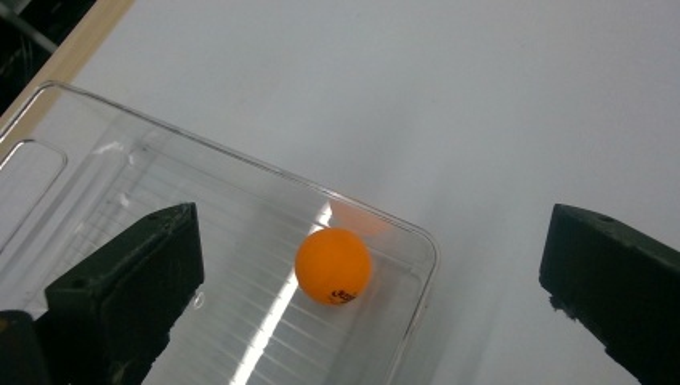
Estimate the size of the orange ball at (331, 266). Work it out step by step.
True size ≈ 3.9 cm
Edges: (295, 266), (371, 266)
Size in pixels = 371 − 295 = 76 px
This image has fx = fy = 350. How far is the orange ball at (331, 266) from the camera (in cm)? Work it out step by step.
Distance = focal length × true size ÷ size in pixels = 350 × 3.9 ÷ 76 = 18.0 cm
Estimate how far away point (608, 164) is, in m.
0.200
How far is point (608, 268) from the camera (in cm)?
7.2
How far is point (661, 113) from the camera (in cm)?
20.3
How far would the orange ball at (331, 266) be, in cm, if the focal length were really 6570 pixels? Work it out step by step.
Distance = focal length × true size ÷ size in pixels = 6570 × 3.9 ÷ 76 = 337.1 cm
